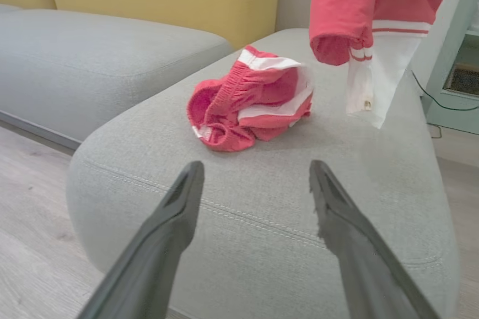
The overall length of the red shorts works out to 162 mm.
